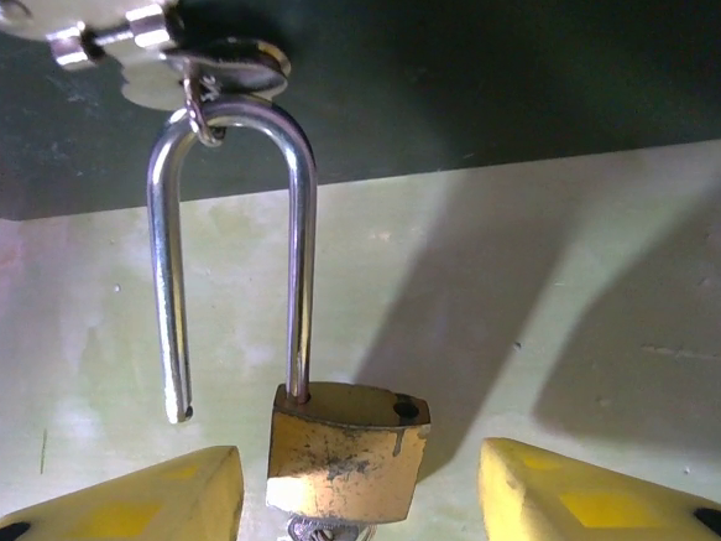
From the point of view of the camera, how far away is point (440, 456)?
0.104 metres

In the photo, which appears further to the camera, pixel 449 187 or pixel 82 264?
pixel 82 264

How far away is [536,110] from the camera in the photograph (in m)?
0.081

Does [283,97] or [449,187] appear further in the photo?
[449,187]

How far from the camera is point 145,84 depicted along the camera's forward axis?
6.1 cm

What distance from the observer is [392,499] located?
9.4 cm

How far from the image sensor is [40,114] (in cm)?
8.0

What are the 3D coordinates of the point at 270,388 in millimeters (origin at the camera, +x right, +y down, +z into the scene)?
(-22, 29, 118)

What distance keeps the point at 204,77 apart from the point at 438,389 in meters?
0.077

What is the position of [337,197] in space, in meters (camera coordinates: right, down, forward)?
(-0.006, -0.018, 0.118)

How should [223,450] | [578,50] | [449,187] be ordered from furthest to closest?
1. [449,187]
2. [223,450]
3. [578,50]

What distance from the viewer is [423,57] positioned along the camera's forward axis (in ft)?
0.213

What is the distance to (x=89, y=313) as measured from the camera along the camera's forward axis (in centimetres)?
13.7

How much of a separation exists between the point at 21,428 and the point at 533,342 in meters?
0.148

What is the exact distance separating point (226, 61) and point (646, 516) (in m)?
0.080

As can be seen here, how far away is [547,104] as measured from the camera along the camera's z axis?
0.260 feet

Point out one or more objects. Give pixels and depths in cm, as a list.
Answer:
- shackle (302, 265): 7.8 cm
- padlock (345, 457): 8.9 cm

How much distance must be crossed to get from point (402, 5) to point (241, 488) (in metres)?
0.088
